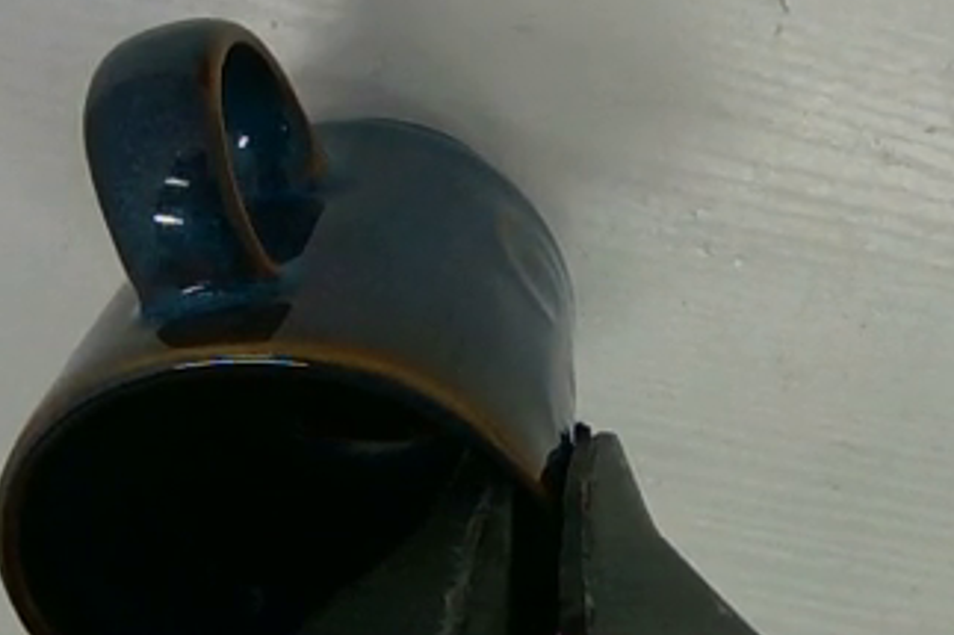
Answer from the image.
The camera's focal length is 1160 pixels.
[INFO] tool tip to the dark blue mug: 0.042 m
